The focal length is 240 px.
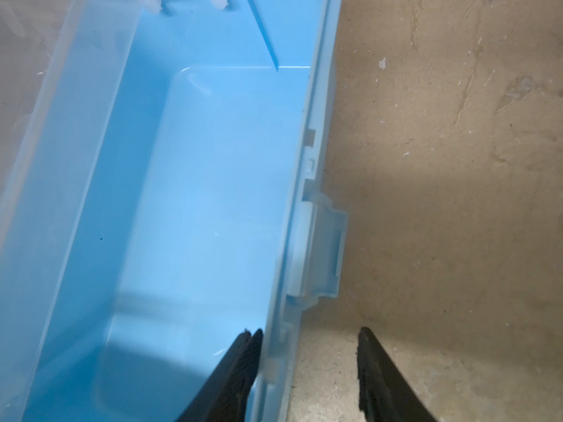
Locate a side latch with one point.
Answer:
(322, 247)

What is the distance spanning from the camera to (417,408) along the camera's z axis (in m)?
0.059

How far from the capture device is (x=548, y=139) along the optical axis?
0.422 feet

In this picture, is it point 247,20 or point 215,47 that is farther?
point 215,47

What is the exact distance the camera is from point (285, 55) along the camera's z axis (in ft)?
0.565

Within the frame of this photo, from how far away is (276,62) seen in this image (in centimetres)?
17.7

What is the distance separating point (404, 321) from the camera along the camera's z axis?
0.441ft

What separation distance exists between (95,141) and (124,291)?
0.319ft

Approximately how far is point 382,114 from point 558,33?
11.9 cm

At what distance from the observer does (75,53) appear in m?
0.146

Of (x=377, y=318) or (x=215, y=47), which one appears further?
(x=215, y=47)

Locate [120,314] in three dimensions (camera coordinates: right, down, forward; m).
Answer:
(-0.113, 0.068, 0.180)

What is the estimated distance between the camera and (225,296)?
0.537ft

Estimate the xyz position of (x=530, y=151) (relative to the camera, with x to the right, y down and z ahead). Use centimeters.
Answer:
(15.1, -3.4, 13.0)

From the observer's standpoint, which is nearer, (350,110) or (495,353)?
(495,353)

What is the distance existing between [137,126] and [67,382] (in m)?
0.162

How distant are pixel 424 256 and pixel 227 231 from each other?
0.424ft

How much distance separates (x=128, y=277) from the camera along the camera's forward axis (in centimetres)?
18.3
